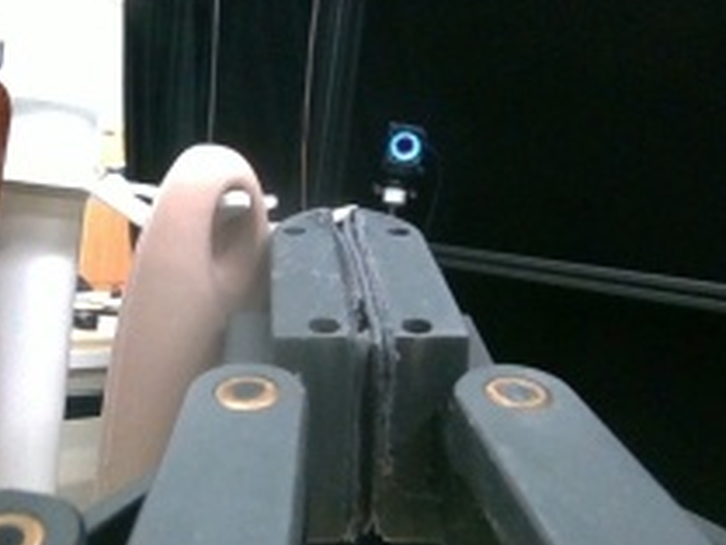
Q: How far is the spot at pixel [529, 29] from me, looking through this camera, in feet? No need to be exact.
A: 4 ft
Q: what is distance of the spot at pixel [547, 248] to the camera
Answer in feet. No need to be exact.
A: 4 ft
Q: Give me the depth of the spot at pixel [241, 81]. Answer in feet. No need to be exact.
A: 5 ft
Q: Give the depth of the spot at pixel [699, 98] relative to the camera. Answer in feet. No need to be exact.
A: 4 ft
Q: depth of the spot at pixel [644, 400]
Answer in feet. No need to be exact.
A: 4 ft
